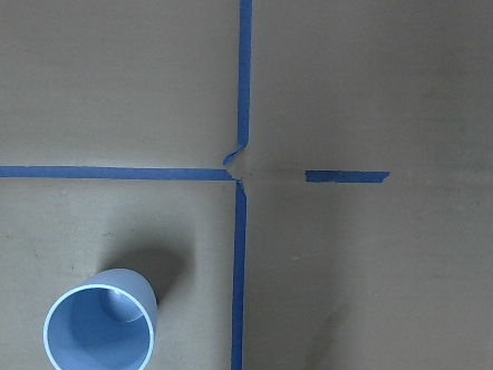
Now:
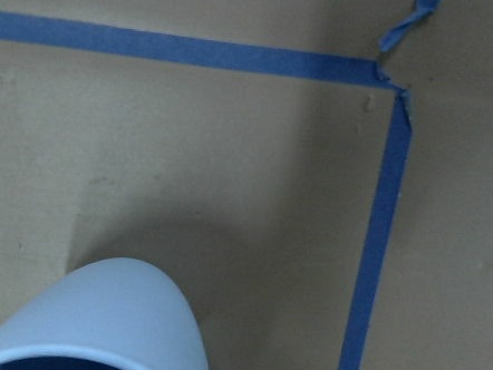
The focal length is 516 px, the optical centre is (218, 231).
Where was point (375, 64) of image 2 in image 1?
[224, 170]
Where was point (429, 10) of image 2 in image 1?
[244, 145]
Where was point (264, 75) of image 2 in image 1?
[176, 180]
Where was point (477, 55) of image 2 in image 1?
[269, 161]
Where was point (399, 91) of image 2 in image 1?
[237, 181]
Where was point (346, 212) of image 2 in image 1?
[222, 237]
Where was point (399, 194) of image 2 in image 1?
[246, 227]
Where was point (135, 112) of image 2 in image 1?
[120, 202]
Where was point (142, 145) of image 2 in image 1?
[125, 216]
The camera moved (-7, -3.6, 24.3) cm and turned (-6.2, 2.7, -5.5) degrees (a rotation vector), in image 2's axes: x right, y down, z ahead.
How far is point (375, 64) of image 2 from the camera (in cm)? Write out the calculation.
Same point in image 1: (224, 170)
Lens distortion: small
Corrected for the turn = (224, 170) rotated by (6.2, -2.7, 5.5) degrees = (208, 112)
Parallax in x = 208 - 375 = -167 px
Pixels from centre = 208 - 218 = -10 px
Depth = (focal length × move right - pixels from centre × move ahead) / parallax = (516 × (-7) - (-10) × 24.3) / (-167) = (-3612 - (-243)) / (-167) = -3369 / (-167) = 20.2 cm
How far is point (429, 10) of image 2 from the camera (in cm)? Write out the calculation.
Same point in image 1: (244, 145)
Lens distortion: small
Corrected for the turn = (244, 145) rotated by (6.2, -2.7, 5.5) degrees = (231, 88)
Parallax in x = 231 - 429 = -198 px
Pixels from centre = 231 - 218 = 13 px
Depth = (focal length × move right - pixels from centre × move ahead) / parallax = (516 × (-7) - 13 × 24.3) / (-198) = (-3612 - 315.9) / (-198) = -3927.9 / (-198) = 19.8 cm
